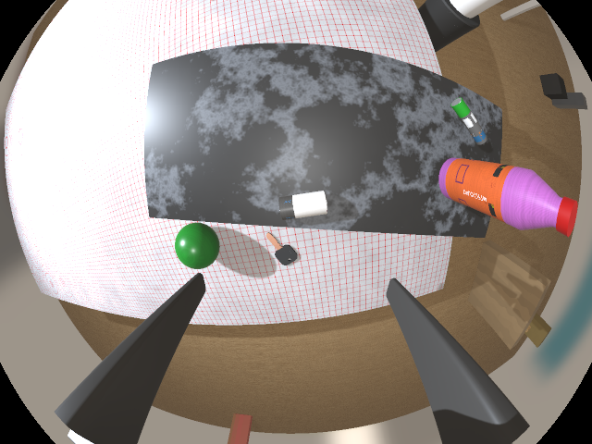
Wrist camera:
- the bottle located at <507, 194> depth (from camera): 0.109 m.
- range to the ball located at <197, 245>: 0.201 m.
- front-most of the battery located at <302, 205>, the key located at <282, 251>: The battery.
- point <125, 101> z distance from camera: 0.189 m.
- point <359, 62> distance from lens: 0.180 m.
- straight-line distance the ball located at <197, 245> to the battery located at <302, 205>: 0.121 m.
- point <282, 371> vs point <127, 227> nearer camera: Point <127, 227>.
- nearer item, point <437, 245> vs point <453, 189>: Point <453, 189>.
